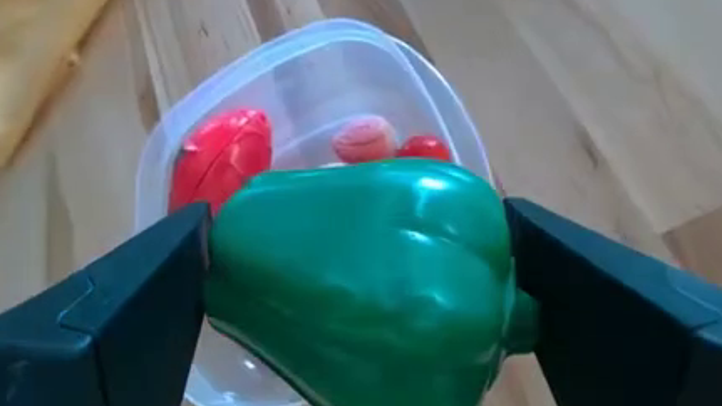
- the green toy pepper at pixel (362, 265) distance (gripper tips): 2.5cm
